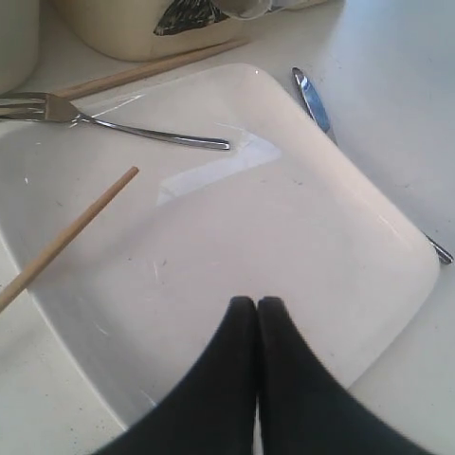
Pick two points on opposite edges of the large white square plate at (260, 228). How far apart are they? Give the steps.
Real size ≈ 24.4 cm
Edges: (30, 292), (386, 197)
Size in the image = √((386 - 30)² + (292 - 197)²) = 368 px
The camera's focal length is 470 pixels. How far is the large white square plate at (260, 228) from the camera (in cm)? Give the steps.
Depth = focal length × real size / size in the image = 470 × 24.4 / 368 = 31.2 cm
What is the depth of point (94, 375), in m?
0.23
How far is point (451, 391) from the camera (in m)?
0.29
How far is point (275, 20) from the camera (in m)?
0.47
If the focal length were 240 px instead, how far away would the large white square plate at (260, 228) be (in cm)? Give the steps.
Depth = focal length × real size / size in the image = 240 × 24.4 / 368 = 15.9 cm
